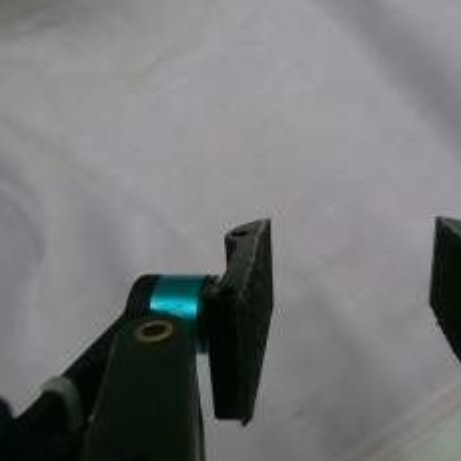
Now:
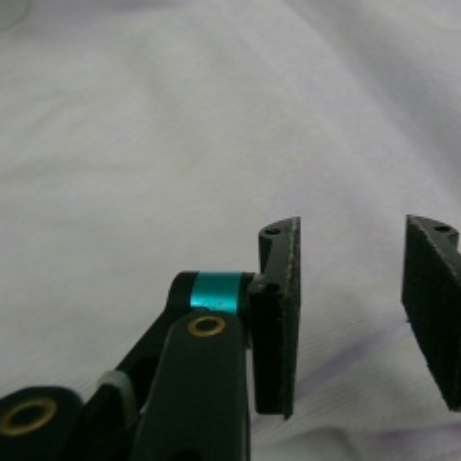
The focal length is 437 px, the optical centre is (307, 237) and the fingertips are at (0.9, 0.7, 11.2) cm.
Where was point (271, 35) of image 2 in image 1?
[293, 28]
